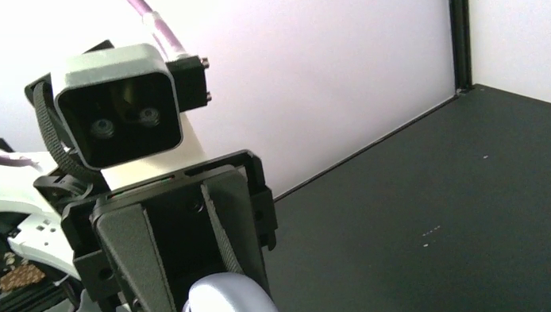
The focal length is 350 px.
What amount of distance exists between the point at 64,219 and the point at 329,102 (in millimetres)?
649

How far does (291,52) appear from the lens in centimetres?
67.8

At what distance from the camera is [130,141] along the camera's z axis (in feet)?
0.462

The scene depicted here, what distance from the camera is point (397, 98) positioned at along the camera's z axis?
812 mm

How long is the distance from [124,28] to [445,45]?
68.8 cm

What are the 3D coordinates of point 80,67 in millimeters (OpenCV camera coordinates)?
(-71, -32, 124)

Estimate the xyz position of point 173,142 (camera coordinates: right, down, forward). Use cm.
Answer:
(-4.5, -0.6, 15.0)

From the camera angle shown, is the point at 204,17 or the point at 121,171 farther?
the point at 204,17

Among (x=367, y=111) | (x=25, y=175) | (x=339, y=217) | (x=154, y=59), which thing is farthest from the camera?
(x=367, y=111)

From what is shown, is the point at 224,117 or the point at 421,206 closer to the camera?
the point at 421,206

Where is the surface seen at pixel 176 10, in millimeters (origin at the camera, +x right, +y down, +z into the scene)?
(-166, -244, 580)

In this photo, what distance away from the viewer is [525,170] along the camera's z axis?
1.851ft

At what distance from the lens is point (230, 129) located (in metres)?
0.693

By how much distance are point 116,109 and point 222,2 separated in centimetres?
53.2

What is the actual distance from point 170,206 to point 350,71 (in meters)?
0.652

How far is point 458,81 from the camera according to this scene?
0.852m

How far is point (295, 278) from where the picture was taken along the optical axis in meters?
0.549

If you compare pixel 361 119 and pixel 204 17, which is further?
pixel 361 119

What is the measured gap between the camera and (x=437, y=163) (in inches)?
25.53

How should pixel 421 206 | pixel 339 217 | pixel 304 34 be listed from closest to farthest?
1. pixel 421 206
2. pixel 339 217
3. pixel 304 34

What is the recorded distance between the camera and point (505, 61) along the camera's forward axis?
73.5 cm

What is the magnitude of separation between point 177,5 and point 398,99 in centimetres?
52.7

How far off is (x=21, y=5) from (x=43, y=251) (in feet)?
1.209
